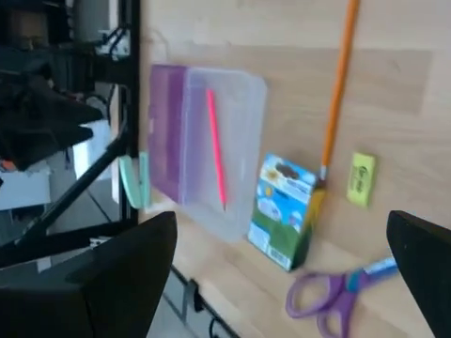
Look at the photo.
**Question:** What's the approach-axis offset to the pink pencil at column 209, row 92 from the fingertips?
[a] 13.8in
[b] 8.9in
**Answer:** a

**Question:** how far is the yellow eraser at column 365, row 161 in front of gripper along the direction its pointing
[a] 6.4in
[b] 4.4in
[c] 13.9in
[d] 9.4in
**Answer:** a

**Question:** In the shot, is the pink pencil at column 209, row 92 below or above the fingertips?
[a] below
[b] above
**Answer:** b

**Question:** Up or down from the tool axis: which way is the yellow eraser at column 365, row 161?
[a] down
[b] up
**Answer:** a

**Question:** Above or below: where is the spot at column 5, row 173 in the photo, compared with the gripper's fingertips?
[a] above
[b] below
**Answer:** a

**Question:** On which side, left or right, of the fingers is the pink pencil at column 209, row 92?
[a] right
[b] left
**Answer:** b

